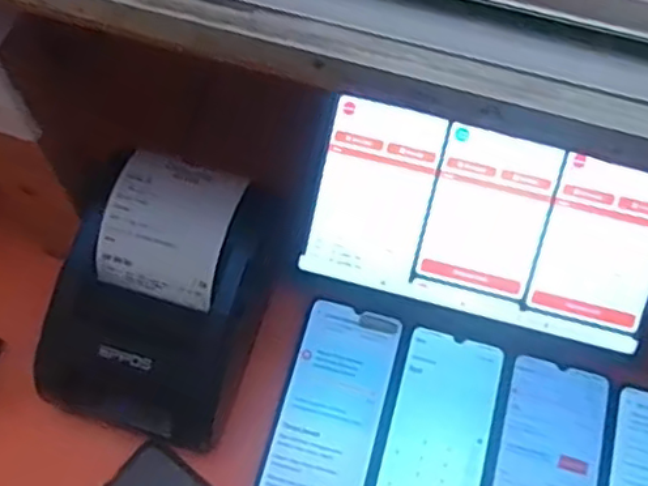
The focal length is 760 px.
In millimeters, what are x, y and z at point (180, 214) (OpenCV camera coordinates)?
(-92, -18, 487)

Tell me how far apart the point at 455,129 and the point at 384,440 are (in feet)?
0.726

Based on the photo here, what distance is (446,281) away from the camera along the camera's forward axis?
52.4 cm

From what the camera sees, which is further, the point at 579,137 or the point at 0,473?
the point at 0,473

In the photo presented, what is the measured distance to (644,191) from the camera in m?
0.492

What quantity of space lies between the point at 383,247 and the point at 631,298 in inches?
6.67

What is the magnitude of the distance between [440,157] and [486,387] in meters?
0.171

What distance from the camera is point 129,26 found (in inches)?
12.10

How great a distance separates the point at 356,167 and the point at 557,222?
14.0cm

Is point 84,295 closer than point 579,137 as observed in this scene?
No

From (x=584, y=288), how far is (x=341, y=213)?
17.2cm

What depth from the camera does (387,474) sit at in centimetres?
52.1

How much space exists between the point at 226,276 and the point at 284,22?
21.9 cm

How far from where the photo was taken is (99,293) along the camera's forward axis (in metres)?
0.502

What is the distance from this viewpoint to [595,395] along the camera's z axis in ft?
1.788

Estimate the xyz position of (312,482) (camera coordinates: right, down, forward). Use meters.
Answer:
(-0.008, 0.165, 0.518)

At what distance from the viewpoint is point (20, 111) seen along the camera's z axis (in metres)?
0.417

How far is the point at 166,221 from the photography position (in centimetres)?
48.7

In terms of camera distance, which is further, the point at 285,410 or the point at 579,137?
the point at 285,410

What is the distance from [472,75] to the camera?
0.950 feet

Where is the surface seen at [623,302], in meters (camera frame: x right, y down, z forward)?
(0.201, 0.040, 0.506)
